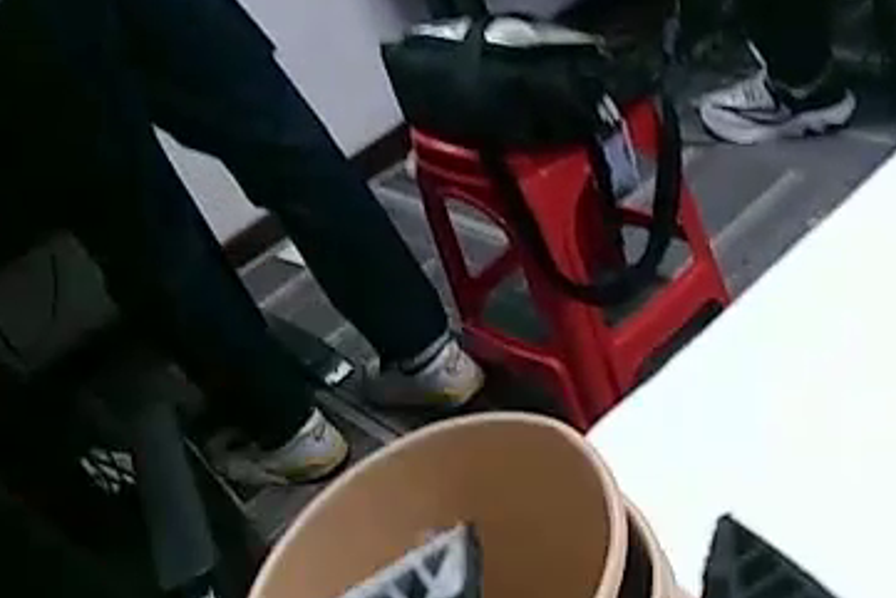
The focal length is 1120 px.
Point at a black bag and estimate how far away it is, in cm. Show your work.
Pixel: (497, 85)
Edge pixels: (460, 21), (668, 247)
Span in the image = √((668 - 460)² + (247 - 21)²) = 307 px
Actual span ≈ 40.7 cm
Depth = focal length · actual span / span in the image = 1120 · 40.7 / 307 = 148.5 cm
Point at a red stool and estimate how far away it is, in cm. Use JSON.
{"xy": [596, 358], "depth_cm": 158.2}
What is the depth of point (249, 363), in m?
1.504
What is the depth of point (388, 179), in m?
2.432
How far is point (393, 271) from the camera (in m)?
1.555
